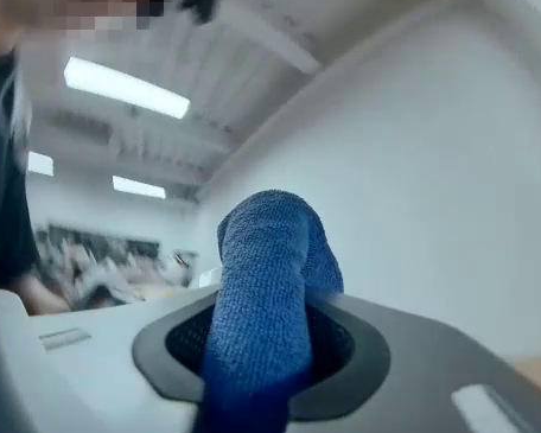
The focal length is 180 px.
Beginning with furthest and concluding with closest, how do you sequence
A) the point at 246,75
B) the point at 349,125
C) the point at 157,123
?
the point at 157,123 > the point at 246,75 > the point at 349,125

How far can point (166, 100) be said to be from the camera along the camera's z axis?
1.267 meters

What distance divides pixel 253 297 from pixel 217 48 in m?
1.961

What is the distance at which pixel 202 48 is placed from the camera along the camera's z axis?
1153mm

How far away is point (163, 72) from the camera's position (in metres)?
1.330

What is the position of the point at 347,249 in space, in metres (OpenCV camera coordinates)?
(0.435, 0.194, 0.978)

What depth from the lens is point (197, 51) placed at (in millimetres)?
1181

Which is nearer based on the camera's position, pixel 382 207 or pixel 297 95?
pixel 382 207

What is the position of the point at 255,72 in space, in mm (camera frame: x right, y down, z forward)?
(-145, -1450, 1477)

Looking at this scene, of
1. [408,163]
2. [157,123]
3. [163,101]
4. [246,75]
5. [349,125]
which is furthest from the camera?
[157,123]

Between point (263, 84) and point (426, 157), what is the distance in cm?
172.1

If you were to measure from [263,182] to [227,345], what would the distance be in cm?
170.0

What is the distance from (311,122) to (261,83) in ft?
3.007

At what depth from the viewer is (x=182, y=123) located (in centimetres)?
203.6

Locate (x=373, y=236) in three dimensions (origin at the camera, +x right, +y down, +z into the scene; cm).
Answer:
(52.3, 11.0, 84.9)

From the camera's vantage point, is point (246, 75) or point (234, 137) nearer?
point (246, 75)

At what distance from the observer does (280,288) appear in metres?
0.072

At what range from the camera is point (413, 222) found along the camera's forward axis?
0.682 meters

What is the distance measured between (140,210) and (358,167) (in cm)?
411.6

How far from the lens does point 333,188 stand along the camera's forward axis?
1.062 meters

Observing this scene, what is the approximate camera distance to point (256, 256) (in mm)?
80

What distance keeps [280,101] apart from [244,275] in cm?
175.3

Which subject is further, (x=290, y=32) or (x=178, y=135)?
(x=178, y=135)
